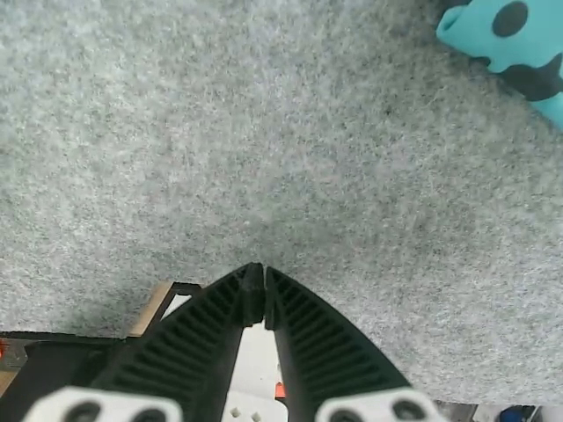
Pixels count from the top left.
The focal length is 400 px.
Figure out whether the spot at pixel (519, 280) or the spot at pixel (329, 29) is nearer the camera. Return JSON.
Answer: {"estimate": "spot at pixel (329, 29)"}
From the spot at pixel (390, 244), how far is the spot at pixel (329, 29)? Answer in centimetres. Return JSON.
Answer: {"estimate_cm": 11}
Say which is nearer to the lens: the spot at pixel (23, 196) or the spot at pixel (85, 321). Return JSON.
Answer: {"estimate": "spot at pixel (23, 196)"}
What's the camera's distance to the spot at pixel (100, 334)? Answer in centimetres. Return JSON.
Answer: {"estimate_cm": 26}
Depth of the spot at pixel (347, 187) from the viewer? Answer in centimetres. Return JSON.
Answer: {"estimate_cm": 19}
